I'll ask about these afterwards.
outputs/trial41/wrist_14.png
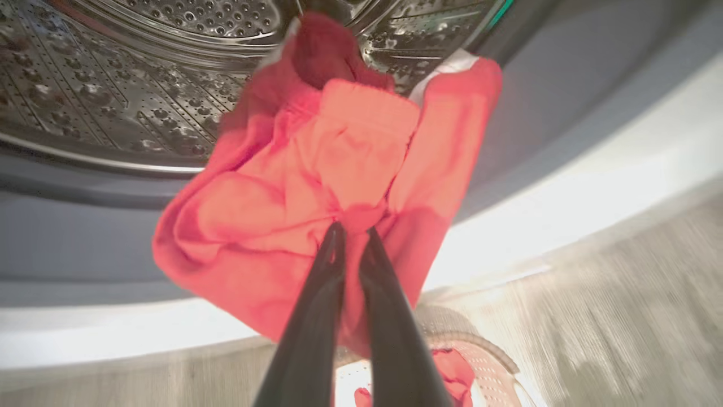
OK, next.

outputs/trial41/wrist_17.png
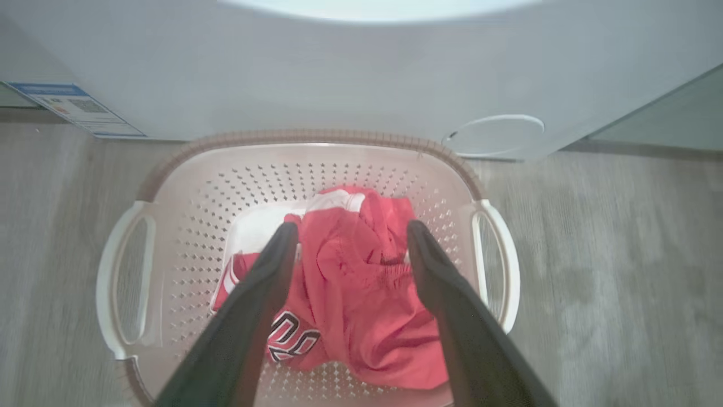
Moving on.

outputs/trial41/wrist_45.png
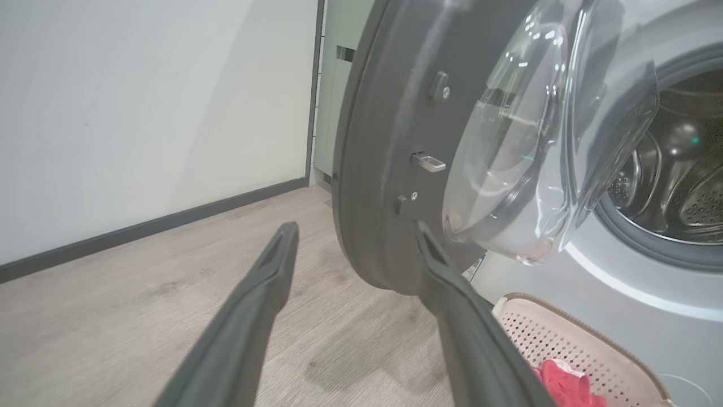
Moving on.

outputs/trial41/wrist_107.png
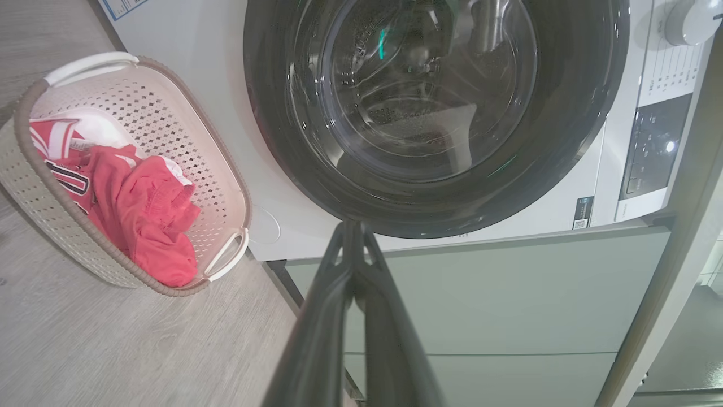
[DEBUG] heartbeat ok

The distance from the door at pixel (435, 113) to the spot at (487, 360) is 75.3 centimeters.
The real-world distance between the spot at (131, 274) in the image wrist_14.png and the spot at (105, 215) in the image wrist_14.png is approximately 4.1 centimeters.
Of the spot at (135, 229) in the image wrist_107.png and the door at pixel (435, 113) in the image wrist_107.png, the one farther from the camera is the door at pixel (435, 113) in the image wrist_107.png.
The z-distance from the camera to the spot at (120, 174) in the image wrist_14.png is 18.5 centimeters.
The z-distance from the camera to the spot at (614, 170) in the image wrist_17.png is 50.0 centimeters.
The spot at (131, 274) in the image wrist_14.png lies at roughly 15.7 centimeters from the camera.
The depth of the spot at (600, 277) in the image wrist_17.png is 44.8 centimeters.
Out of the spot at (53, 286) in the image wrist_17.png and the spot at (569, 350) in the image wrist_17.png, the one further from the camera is the spot at (569, 350) in the image wrist_17.png.
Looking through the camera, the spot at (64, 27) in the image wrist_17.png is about 19.1 centimeters away.
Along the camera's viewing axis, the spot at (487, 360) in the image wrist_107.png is 81.8 centimeters out.
